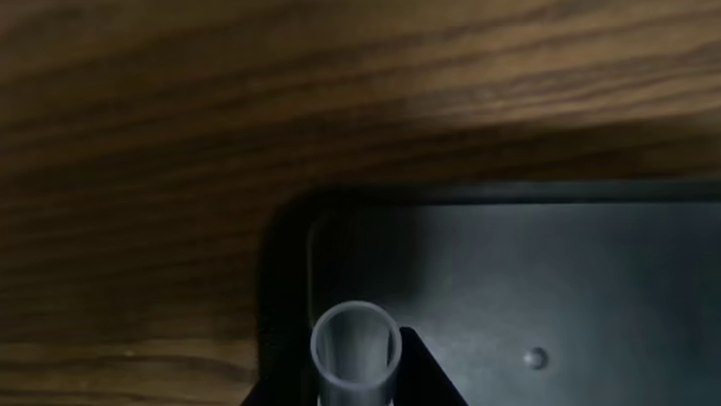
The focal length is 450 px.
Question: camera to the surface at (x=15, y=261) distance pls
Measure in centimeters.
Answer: about 16.1 centimeters

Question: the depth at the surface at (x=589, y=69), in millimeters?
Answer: about 166 millimeters

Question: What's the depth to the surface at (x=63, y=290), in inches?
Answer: about 6.4 inches

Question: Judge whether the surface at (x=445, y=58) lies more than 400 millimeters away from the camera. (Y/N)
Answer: N

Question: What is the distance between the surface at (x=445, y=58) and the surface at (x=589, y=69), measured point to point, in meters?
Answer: about 0.054 meters

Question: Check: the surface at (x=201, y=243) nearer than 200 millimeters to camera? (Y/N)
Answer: Y

